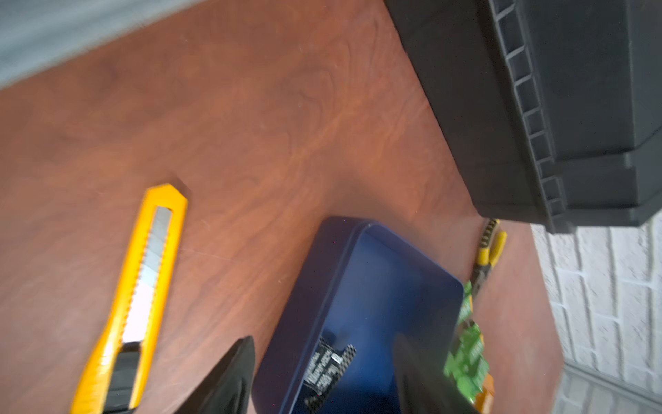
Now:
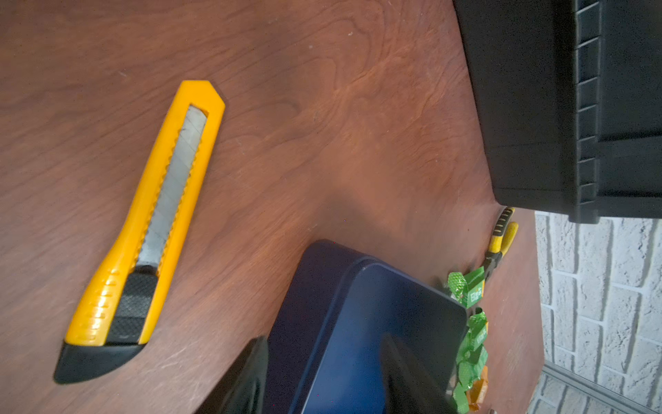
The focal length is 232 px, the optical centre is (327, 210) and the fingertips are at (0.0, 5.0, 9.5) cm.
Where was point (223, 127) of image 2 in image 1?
[189, 214]
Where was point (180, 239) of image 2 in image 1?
[158, 316]
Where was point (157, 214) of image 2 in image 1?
[136, 300]
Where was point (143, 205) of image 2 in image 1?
[124, 295]
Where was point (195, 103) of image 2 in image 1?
[160, 204]
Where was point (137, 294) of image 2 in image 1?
[125, 368]
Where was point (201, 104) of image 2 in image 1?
[166, 203]
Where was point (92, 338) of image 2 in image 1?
[92, 409]
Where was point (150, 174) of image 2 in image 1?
[128, 269]
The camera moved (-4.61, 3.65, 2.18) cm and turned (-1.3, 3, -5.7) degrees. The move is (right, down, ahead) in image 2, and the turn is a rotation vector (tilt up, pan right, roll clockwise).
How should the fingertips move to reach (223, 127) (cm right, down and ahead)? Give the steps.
Match in image 1: (189, 214)
Lens distortion: small, but non-square pixels can throw off triangulation
Estimated depth ≈ 14.6 cm
Right of the camera ≈ -6.5 cm
Down from the camera ≈ -4.9 cm
From the fingertips = (right, down, depth) - fingertips = (-6.5, -4.9, 14.6) - (0.0, 5.0, 9.5) = (-6.5, -9.9, 5.1) cm
Is that point where the fingertips would close? no
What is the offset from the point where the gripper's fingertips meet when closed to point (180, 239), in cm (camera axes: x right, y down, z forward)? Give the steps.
Match in image 1: (158, 316)
Lens distortion: small, but non-square pixels can throw off triangulation
Estimated depth ≈ 13.0 cm
Right of the camera = (x - centre x) · depth / focal length = (180 - 327) · 13.0 / 232 = -8.2 cm
Down from the camera = (y - centre y) · depth / focal length = (239 - 210) · 13.0 / 232 = 1.6 cm
From the fingertips = (right, down, depth) - fingertips = (-8.2, 1.6, 13.0) - (0.0, 5.0, 9.5) = (-8.2, -3.4, 3.5) cm
Is that point where the fingertips would close? no
